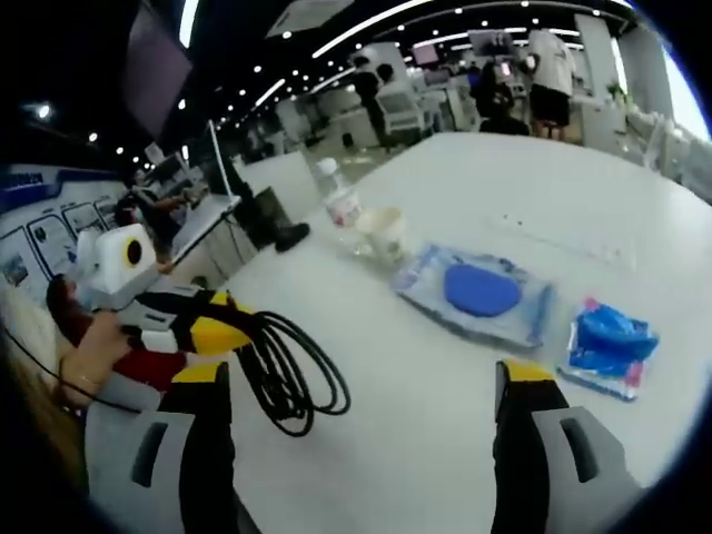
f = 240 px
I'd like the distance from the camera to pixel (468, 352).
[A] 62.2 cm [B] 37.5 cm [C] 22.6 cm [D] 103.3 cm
C
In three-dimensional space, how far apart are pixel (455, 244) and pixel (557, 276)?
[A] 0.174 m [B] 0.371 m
A
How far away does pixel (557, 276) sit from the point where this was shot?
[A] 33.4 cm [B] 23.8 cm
B
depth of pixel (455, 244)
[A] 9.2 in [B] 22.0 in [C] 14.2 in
C
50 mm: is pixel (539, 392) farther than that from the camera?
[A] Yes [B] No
A
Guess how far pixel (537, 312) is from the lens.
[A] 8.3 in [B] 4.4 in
A
